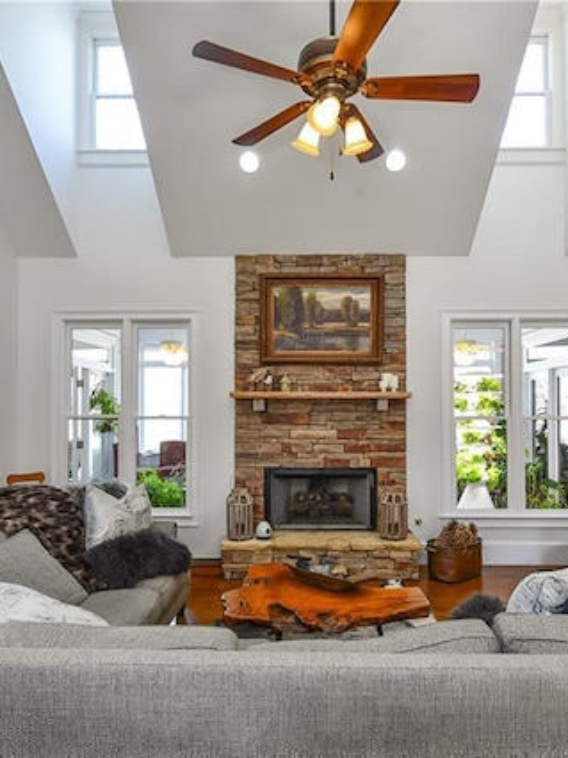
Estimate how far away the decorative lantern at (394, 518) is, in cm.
464.1
